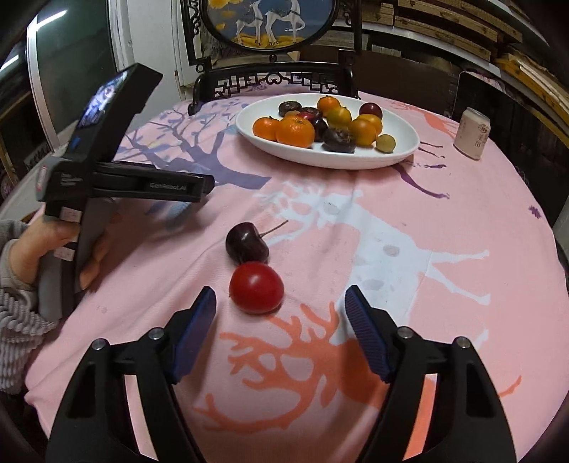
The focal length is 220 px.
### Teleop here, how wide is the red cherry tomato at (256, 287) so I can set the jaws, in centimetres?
Close to 3.1 centimetres.

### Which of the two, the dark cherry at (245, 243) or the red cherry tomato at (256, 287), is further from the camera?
The dark cherry is the more distant one.

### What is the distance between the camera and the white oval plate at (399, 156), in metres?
Somewhere near 0.194 metres.

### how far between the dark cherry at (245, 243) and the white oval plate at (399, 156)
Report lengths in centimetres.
roughly 17.6 centimetres

